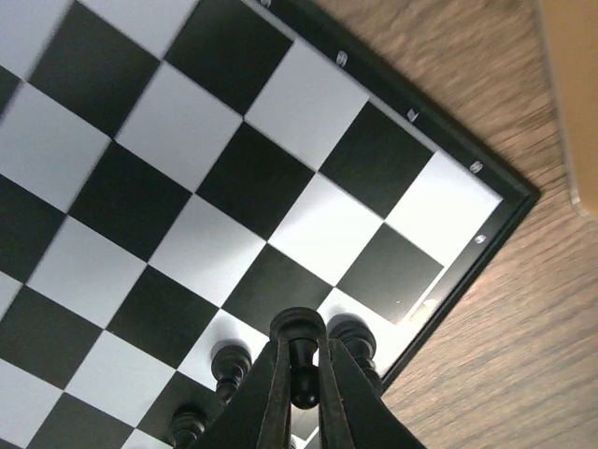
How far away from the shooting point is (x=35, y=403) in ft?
0.468

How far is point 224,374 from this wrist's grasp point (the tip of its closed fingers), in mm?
54

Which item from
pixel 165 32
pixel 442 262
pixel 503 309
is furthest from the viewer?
pixel 503 309

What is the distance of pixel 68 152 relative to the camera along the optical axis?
12.5 cm

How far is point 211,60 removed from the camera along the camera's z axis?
12.2cm

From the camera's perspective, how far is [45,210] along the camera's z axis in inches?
5.03

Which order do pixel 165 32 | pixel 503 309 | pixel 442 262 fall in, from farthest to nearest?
pixel 503 309, pixel 442 262, pixel 165 32

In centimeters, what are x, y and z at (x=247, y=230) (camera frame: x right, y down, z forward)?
(-2.0, 0.1, 13.5)

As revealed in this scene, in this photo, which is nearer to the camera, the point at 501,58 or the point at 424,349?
the point at 501,58

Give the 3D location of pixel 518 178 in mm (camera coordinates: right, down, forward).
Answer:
(82, -19, 139)

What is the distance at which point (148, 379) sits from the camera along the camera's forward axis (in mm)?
144

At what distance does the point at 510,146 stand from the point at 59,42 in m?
0.172

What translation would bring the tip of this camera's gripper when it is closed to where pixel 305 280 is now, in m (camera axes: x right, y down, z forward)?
(0.000, -0.015, 0.045)

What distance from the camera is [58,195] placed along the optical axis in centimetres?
12.7

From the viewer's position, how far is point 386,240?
14.0 centimetres

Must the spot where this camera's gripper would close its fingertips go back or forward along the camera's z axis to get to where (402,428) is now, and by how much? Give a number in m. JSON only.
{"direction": "back", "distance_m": 0.042}

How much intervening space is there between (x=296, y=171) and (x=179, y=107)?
0.046 meters

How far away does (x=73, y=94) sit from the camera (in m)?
0.121

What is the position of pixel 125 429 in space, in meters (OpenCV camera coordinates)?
(-0.072, 0.083, 0.148)

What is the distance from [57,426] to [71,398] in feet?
0.047

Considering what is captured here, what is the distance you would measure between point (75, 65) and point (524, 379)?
231mm

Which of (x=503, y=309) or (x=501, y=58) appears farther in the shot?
(x=503, y=309)

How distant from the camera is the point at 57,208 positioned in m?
0.128

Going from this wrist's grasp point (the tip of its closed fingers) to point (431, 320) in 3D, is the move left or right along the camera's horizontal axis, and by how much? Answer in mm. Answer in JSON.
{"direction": "right", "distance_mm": 51}

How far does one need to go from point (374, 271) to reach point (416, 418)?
0.289ft

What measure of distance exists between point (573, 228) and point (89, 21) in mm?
207

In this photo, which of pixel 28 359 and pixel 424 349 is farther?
pixel 424 349
